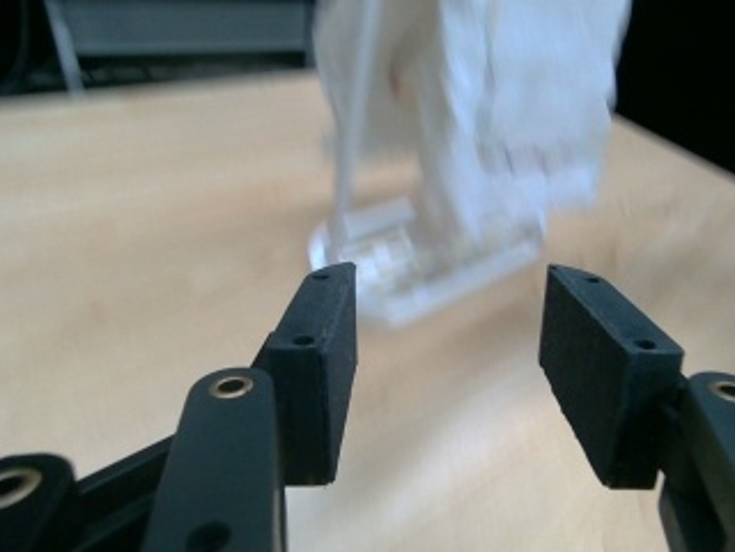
Along the camera's viewing axis, the white cloth at 490,104 is 20.2 centimetres out.
The depth of the spot at 83,382 is 21.9 centimetres.
From the spot at 596,242 to the white cloth at 490,104 it is 19.1 centimetres.
Between the spot at 106,192 and the spot at 400,523, the one lying at greater depth is the spot at 106,192.
distance from the spot at 582,231 to the spot at 400,523 is roughly 25.7 centimetres
